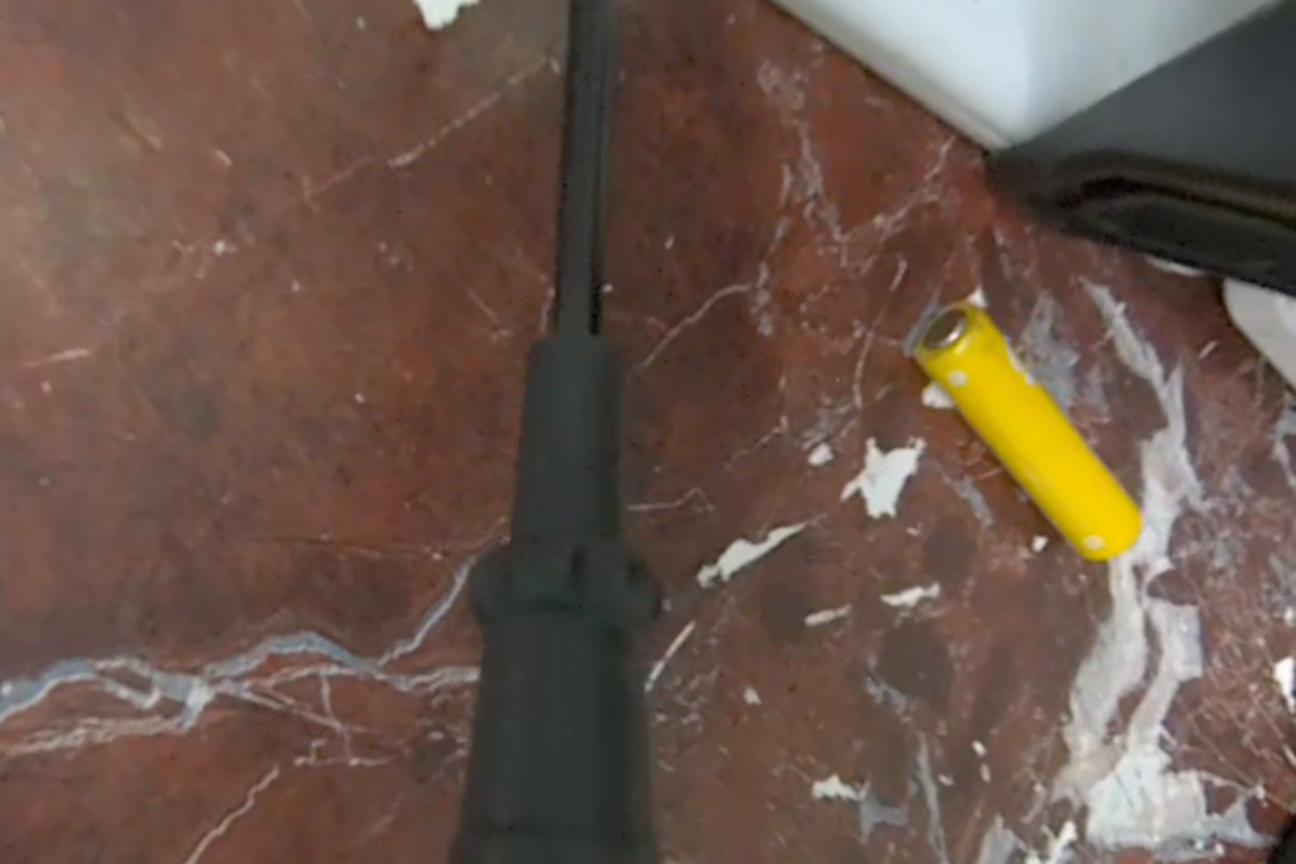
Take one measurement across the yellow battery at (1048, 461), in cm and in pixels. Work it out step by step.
Real size: about 4.4 cm
Edges: (933, 313), (1121, 554)
Size in pixels = sqrt((1121 - 933)^2 + (554 - 313)^2) = 306 px
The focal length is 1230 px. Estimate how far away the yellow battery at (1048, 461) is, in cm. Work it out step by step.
Distance = focal length * real size / size in pixels = 1230 * 4.4 / 306 = 17.7 cm
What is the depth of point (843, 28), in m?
0.144
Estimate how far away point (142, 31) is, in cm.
12.6
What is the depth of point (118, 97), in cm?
12.5
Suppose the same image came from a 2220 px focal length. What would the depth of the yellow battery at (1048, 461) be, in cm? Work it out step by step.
Distance = focal length * real size / size in pixels = 2220 * 4.4 / 306 = 31.9 cm
